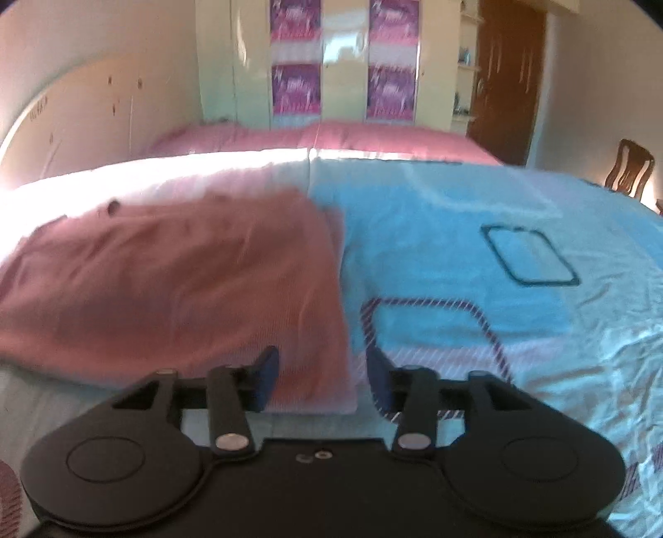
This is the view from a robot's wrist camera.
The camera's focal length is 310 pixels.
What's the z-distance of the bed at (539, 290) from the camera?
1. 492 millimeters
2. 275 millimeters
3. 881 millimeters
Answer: 2
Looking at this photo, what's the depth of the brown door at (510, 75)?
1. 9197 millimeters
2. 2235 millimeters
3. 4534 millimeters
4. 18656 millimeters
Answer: 2
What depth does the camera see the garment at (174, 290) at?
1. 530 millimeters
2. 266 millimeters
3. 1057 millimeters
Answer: 2
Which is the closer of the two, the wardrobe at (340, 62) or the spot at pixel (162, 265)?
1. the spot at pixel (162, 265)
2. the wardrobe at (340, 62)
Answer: 1
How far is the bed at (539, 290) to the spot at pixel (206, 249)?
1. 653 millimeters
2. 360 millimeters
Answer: 2
